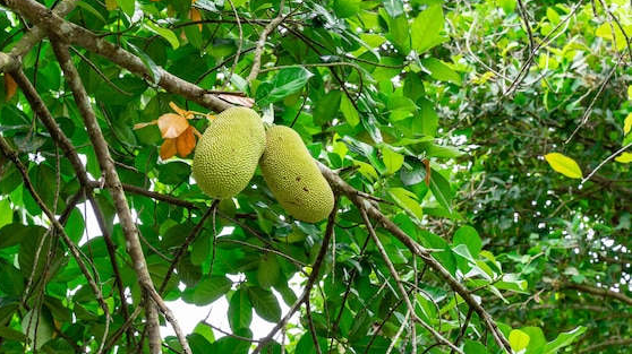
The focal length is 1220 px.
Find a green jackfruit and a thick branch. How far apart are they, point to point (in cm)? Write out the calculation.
Green jackfruit: at (295, 175), depth ≈ 287.4 cm
Thick branch: at (122, 216), depth ≈ 299.4 cm
Gap in the image plane ≈ 43.4 cm
Depth gap = 299.4 − 287.4 = 12.0 cm
Total distance = √(gap in the image plane² + depth gap²) = √(43.4² + 12.0²) = 45.0 cm
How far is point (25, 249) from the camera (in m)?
3.52
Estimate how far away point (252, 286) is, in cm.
374.1
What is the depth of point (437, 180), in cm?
345.8
